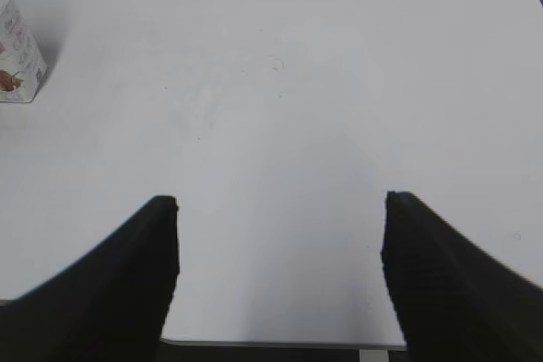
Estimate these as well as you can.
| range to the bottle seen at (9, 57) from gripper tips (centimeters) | 38.5 |
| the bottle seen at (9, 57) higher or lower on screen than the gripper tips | higher |
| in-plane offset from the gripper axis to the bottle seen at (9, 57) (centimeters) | left: 23.6, down: 3.3 |
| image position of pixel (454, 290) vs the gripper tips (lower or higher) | lower |
